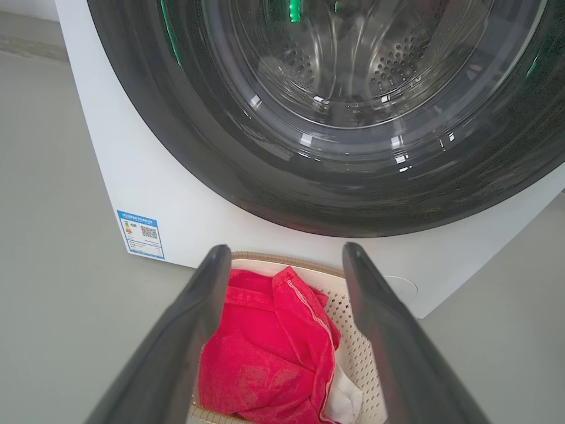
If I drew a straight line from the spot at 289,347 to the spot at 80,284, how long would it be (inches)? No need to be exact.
I get 16 in.
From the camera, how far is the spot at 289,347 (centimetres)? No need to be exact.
I'd say 40 cm.
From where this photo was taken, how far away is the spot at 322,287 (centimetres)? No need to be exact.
That's 47 cm.
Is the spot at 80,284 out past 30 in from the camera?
No
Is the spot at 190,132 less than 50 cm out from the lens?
Yes
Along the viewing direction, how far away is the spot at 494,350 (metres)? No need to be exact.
I'd estimate 0.56 m.
